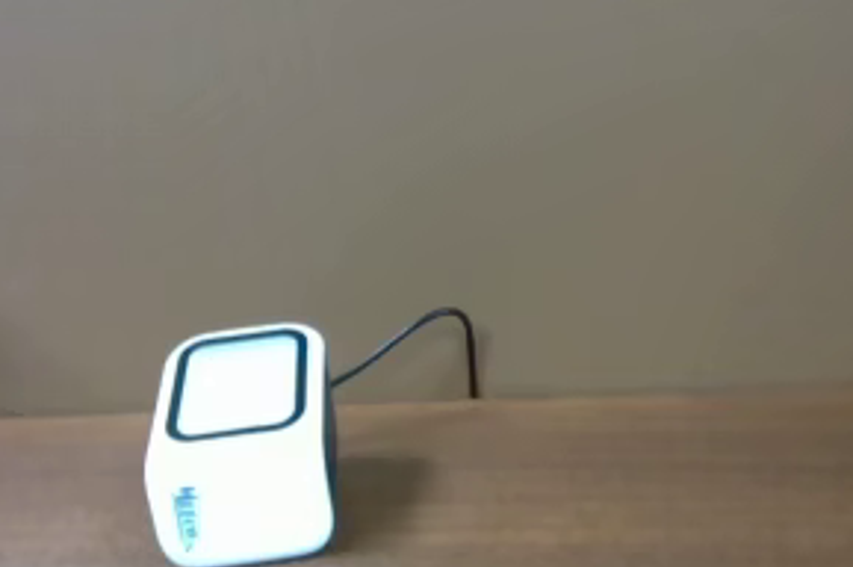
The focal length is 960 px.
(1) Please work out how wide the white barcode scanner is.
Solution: 0.093 m.
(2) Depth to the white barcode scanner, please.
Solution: 0.470 m.
